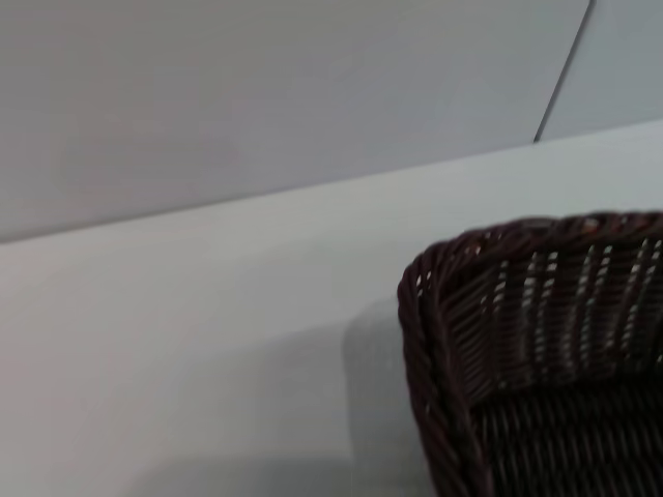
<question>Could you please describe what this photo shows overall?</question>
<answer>A dark brown woven basket, partly cut off by the frame, sits on a plain white surface. Behind it is a light grey wall or panel with a thin dark seam near the upper right. The rest of the surface in view is bare, apart from some soft shadows.</answer>
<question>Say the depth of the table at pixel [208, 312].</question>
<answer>~0.441 m.</answer>
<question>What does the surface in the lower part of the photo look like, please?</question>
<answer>It is a smooth, plain white surface, with soft grey shadows on it.</answer>
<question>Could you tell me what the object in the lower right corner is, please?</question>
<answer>A dark brown woven basket.</answer>
